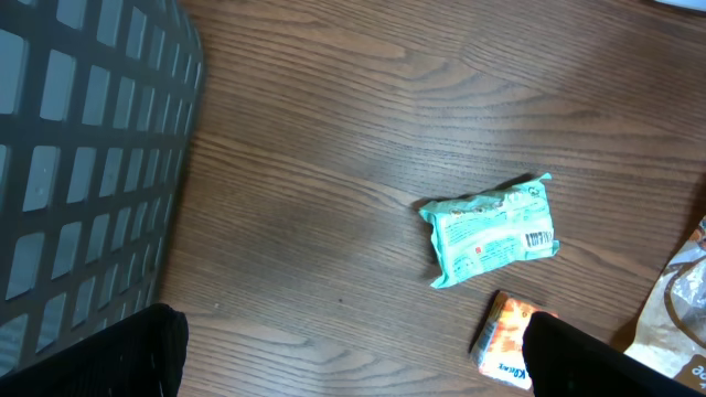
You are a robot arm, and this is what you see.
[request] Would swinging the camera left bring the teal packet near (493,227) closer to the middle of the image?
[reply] No.
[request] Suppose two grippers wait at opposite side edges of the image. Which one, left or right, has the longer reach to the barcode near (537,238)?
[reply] Left.
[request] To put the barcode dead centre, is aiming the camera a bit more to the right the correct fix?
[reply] Yes.
